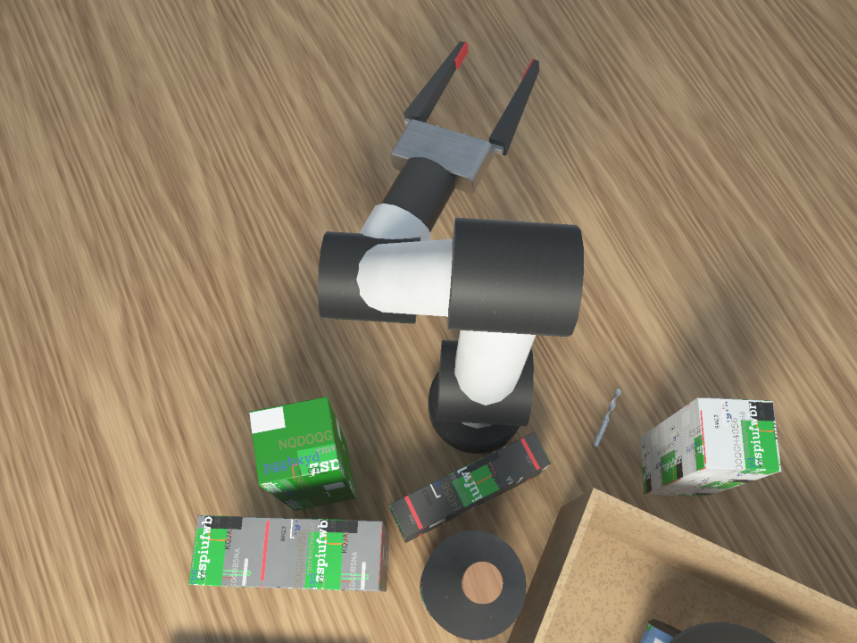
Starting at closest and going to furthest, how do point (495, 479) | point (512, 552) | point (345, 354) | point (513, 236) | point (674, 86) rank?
point (513, 236)
point (512, 552)
point (495, 479)
point (345, 354)
point (674, 86)

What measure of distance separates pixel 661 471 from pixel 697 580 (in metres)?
0.141

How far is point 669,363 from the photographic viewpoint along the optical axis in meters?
0.955

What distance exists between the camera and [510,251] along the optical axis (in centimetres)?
56.5

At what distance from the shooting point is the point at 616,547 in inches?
34.42

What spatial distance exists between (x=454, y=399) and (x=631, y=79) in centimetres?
60.1

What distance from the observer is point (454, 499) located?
2.644ft

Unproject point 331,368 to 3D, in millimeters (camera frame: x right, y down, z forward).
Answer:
(-121, 58, 944)

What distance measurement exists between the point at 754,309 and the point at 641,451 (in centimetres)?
24.9

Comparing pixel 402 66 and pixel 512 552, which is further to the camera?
pixel 402 66

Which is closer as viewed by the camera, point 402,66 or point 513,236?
point 513,236

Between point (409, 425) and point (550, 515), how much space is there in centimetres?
19.8

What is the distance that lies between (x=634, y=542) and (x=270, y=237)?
1.931 feet

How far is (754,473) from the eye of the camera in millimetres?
733

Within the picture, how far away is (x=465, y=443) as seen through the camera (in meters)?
0.880

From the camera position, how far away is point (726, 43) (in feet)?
3.702

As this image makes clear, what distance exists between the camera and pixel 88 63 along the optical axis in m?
1.091

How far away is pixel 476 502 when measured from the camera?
817mm

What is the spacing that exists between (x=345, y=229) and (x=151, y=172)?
0.919ft

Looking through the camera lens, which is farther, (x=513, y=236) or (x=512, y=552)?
(x=512, y=552)

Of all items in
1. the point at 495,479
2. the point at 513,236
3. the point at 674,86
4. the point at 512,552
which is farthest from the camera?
the point at 674,86

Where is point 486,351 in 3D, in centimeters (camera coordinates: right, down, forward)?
(5.1, 2.6, 66.5)

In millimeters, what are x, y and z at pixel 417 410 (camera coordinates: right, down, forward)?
(-14, 109, 928)
